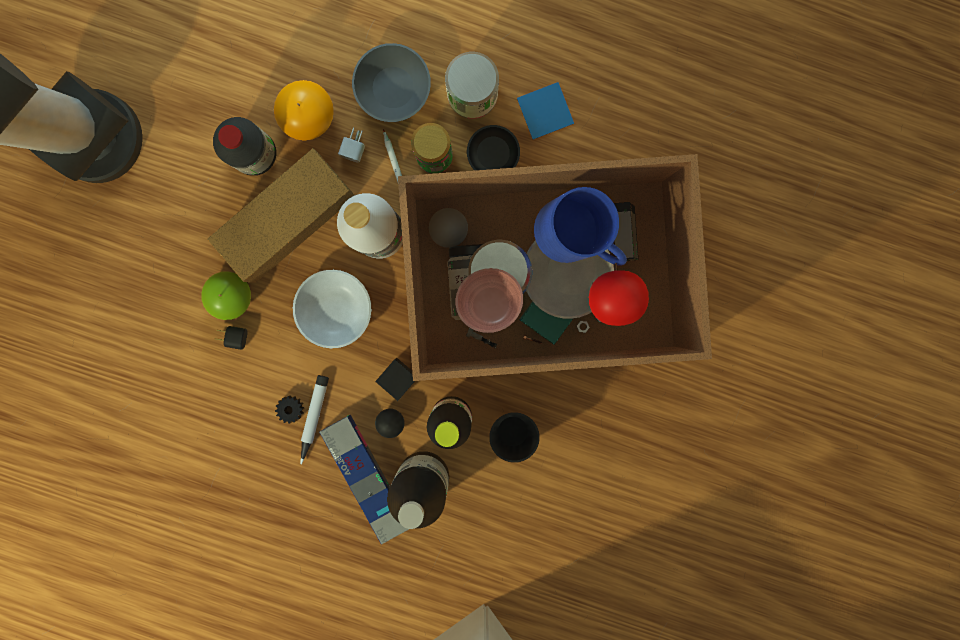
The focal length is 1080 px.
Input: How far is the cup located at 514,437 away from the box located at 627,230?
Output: 1.1 ft
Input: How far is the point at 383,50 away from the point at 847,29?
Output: 2.2 ft
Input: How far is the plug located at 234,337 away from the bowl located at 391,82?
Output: 1.4 ft
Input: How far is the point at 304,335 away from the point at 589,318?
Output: 1.4 ft
